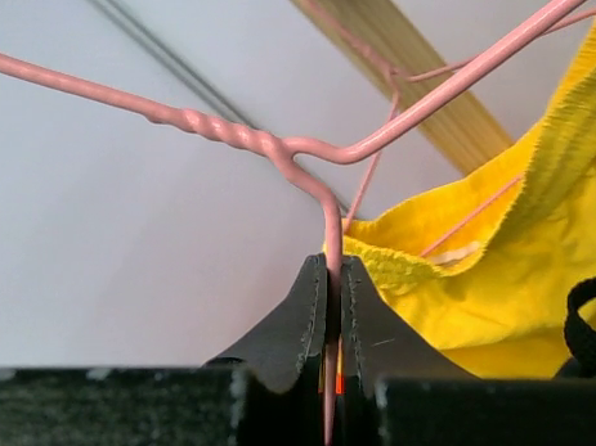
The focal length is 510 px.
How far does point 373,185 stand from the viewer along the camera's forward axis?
917 mm

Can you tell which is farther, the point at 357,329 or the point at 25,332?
the point at 25,332

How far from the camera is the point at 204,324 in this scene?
91.8 cm

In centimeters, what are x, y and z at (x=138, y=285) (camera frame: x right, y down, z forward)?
(-27.0, 10.8, 86.7)

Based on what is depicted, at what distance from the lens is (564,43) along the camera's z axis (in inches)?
22.30

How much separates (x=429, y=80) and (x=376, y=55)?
0.05 meters

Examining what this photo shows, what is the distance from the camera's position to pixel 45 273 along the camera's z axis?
2.590ft

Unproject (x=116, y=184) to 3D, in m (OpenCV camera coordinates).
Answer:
(-0.308, -0.065, 0.880)

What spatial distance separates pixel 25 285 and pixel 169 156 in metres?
0.33

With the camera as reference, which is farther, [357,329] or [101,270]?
[101,270]

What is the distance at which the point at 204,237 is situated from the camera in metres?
0.95

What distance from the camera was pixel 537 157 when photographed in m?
0.34

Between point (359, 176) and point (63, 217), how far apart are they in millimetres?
503

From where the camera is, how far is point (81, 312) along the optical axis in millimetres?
807

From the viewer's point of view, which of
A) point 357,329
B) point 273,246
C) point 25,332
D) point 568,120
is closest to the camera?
point 357,329

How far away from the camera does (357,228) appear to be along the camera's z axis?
382mm

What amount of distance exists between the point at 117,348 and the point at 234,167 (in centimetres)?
40.9
